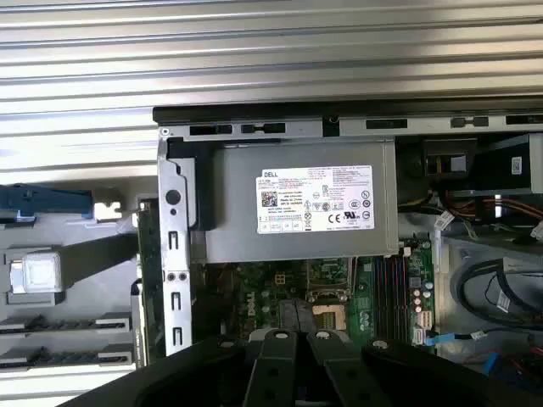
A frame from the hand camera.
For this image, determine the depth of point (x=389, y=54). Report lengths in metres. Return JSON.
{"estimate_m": 0.376}
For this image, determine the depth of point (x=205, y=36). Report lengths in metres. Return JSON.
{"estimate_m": 0.375}
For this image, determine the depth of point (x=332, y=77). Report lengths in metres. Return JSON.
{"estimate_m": 0.376}
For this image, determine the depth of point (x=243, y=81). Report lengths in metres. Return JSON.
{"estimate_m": 0.375}
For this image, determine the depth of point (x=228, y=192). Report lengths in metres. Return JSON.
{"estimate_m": 0.222}
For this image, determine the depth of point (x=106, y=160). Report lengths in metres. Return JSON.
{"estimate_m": 0.375}
